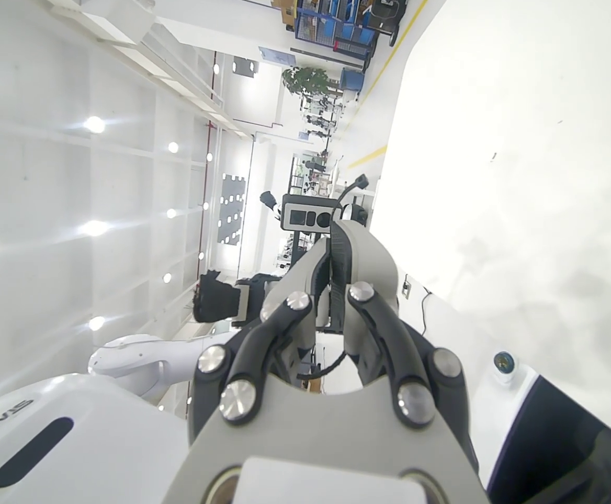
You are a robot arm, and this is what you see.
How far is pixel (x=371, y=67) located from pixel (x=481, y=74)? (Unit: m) 4.68 metres
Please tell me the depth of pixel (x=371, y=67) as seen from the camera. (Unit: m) 3.77 metres
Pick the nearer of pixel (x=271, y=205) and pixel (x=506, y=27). pixel (x=506, y=27)
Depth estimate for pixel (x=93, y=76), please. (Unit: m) 3.91 metres
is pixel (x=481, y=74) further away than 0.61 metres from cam no
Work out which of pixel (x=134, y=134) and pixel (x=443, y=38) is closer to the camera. pixel (x=443, y=38)
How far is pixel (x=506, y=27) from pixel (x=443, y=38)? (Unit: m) 0.22 metres
